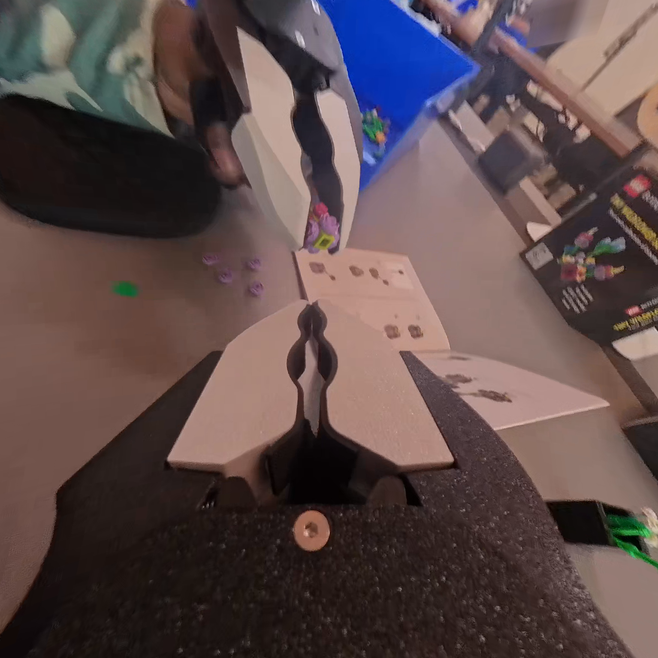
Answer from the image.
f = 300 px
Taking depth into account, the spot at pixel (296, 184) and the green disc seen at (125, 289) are 0.11 m apart.
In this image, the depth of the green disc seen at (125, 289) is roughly 0.16 m.
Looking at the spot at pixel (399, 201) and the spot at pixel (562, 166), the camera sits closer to the spot at pixel (399, 201).
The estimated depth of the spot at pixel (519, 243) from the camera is 0.43 m.
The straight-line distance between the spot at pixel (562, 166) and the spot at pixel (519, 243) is 1.60 m.
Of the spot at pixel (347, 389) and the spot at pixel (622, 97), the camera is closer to the spot at pixel (347, 389).
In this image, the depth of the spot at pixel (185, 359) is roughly 0.16 m.
